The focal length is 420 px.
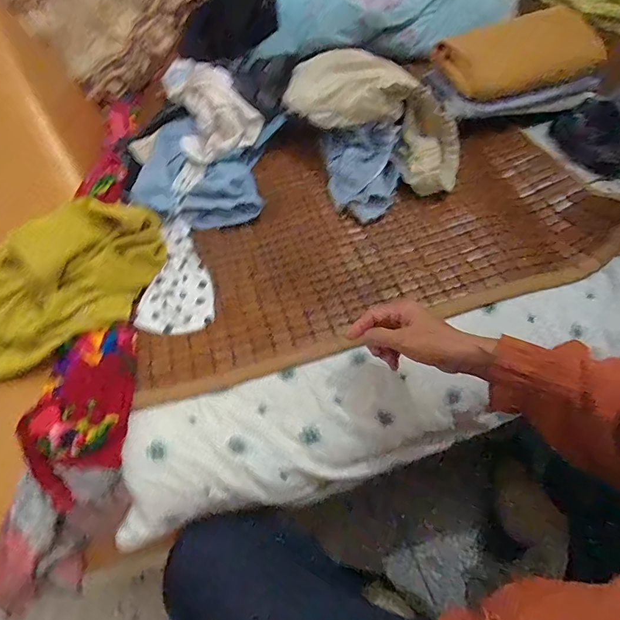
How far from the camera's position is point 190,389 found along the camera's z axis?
550mm

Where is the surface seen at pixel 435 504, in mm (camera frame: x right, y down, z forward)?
(233, 365, 872)

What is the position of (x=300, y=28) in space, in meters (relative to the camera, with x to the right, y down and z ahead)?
(-0.024, -0.675, 0.956)

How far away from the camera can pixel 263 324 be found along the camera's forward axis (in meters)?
0.605

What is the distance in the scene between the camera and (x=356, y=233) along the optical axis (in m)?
0.687

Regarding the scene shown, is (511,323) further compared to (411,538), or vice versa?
(411,538)

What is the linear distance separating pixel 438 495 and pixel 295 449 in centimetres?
46.2

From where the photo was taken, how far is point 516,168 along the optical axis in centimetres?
75.9

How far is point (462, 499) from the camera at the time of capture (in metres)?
0.867

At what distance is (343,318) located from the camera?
60.5 centimetres

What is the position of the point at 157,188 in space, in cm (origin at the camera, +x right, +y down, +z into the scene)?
(-27.5, -21.8, 72.2)

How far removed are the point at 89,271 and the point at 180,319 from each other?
0.148 meters

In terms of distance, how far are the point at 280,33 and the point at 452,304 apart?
83.3 cm

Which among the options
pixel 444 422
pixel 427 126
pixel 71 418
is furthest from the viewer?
pixel 427 126

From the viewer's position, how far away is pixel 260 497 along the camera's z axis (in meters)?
0.530

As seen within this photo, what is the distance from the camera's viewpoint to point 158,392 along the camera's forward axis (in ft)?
1.789

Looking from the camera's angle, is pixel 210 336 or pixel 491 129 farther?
pixel 491 129

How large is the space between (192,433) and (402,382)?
10.80 inches

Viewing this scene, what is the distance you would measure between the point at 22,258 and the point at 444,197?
655 mm

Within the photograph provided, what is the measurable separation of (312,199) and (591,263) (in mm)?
420

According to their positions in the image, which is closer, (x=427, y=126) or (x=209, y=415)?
(x=209, y=415)

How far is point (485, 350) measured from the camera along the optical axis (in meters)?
0.439

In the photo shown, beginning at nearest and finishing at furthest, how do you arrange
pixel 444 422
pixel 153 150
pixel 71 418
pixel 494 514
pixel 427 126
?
1. pixel 71 418
2. pixel 444 422
3. pixel 427 126
4. pixel 153 150
5. pixel 494 514
